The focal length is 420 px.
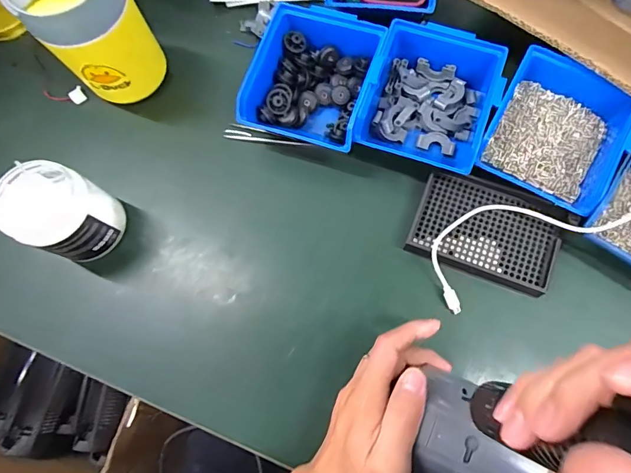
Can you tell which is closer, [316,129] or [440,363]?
[440,363]

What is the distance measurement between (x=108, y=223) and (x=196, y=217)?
0.09 m

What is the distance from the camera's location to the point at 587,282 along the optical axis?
37.6cm

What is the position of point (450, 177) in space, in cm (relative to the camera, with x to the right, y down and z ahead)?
(13.6, -5.9, 41.1)

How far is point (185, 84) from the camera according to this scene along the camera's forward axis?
529 millimetres

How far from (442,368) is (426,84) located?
291 millimetres

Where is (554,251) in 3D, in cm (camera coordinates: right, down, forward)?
(22.3, 1.4, 37.5)

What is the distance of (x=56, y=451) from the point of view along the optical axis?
94.2 centimetres

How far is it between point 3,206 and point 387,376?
1.164 ft

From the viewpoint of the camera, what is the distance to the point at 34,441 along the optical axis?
0.92 meters

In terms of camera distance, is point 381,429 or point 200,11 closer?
point 381,429

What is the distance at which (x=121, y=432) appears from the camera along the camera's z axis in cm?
60.1

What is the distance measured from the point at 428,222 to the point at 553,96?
18.4 centimetres

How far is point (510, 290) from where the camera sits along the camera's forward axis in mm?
383

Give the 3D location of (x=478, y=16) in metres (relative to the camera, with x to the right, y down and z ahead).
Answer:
(0.188, -0.252, 0.470)

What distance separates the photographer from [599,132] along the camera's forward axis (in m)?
0.40

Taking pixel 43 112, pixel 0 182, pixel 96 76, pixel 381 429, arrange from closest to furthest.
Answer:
1. pixel 381 429
2. pixel 0 182
3. pixel 96 76
4. pixel 43 112

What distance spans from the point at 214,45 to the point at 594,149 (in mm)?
442

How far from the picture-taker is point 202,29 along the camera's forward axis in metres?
0.53

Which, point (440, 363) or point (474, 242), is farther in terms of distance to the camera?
point (474, 242)

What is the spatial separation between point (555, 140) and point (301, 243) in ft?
0.93

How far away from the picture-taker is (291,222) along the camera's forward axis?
0.47 m

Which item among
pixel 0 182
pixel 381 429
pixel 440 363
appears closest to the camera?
pixel 381 429
